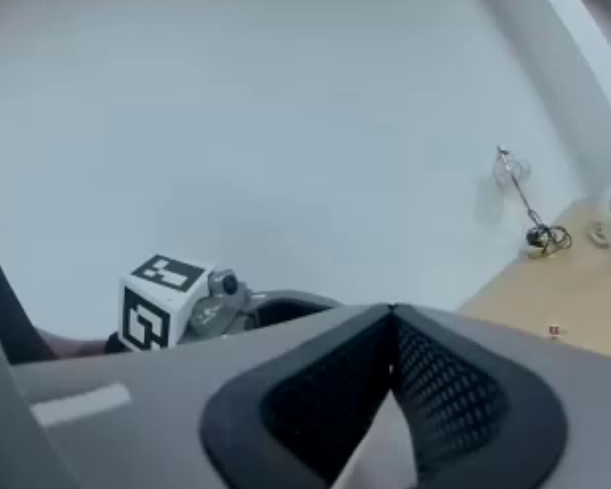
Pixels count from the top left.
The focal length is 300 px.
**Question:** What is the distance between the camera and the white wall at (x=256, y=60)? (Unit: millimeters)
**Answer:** 813 millimeters

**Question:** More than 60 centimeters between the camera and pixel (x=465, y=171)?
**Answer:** yes

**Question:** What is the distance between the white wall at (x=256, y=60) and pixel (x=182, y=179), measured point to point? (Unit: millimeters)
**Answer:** 410 millimeters

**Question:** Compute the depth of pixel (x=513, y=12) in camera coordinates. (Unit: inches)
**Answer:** 38.0 inches

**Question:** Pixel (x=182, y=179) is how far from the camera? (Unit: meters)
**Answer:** 0.773 meters

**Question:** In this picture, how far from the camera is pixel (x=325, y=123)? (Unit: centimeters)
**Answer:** 83.5 centimeters

